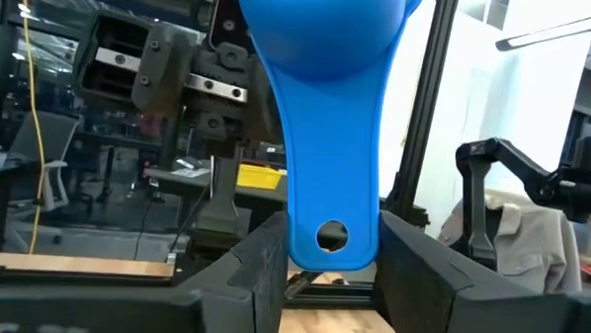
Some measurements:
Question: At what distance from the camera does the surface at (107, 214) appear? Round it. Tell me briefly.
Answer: Around 10 feet.

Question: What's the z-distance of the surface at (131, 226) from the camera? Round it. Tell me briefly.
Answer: 10 feet, roughly.

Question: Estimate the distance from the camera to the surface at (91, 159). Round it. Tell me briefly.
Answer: About 10 feet.

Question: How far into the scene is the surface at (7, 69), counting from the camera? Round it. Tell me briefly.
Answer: 9 feet.

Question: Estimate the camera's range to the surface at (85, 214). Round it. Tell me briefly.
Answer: Close to 10 feet.

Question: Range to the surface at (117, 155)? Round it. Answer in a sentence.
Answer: It's roughly 10 feet from the lens.

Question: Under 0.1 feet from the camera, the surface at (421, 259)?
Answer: nope

